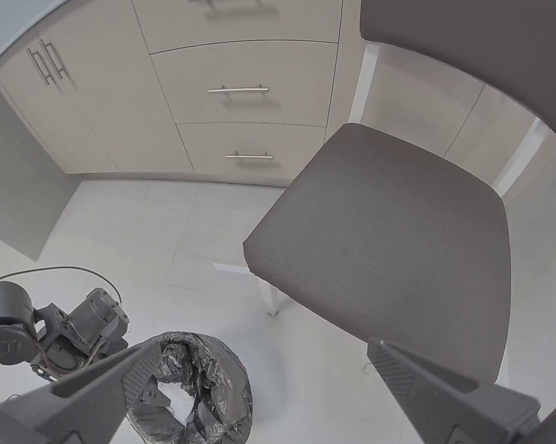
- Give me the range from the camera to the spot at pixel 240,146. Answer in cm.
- 67.4 centimeters
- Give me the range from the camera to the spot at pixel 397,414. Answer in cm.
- 46.4 centimeters
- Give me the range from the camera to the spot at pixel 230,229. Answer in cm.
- 79.5 centimeters
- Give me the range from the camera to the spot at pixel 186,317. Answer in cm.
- 62.0 centimeters
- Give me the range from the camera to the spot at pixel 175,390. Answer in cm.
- 38.4 centimeters
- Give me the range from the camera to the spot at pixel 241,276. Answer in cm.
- 69.8 centimeters
